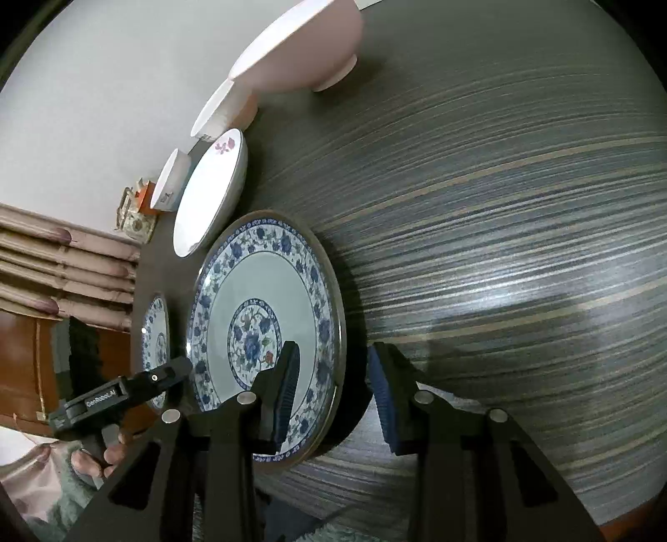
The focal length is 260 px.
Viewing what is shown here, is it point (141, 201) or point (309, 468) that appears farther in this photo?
point (141, 201)

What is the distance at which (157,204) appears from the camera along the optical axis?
34.6 cm

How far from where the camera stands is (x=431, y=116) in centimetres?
13.5

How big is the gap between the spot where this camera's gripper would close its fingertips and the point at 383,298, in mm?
39

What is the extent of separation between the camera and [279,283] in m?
0.180

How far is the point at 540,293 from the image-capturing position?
8.6cm

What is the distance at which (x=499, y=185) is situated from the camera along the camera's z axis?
104 millimetres

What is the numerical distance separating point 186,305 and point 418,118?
0.324 meters

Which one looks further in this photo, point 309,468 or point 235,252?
point 235,252

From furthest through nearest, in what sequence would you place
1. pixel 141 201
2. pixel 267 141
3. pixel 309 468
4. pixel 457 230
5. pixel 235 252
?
pixel 141 201
pixel 267 141
pixel 235 252
pixel 309 468
pixel 457 230

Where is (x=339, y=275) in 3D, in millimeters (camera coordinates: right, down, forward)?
(5, -3, 157)

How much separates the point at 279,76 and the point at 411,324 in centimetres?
21.9

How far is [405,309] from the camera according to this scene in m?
0.127

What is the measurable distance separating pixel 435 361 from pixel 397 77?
213 millimetres

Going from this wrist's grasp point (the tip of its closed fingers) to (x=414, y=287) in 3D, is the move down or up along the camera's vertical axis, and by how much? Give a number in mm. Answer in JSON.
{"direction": "up", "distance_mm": 33}

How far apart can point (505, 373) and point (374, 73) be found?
249 millimetres

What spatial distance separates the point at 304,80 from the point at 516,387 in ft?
0.885

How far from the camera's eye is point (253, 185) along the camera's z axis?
24.9 cm

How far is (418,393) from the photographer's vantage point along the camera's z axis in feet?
0.242

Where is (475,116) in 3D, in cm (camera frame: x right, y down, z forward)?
(8.8, -10.0, 11.5)

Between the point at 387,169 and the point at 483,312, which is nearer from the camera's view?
the point at 483,312

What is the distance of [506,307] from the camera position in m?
0.096

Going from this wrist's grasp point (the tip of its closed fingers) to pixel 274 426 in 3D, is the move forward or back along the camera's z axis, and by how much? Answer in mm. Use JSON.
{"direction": "back", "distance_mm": 63}

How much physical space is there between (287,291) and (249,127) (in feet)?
0.908

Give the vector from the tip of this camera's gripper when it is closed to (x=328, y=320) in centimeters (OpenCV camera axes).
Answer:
(-0.3, -1.6, 0.4)

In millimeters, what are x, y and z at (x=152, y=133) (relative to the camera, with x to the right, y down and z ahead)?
(-459, -378, 460)

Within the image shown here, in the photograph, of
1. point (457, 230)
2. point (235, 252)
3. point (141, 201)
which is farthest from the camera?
point (141, 201)
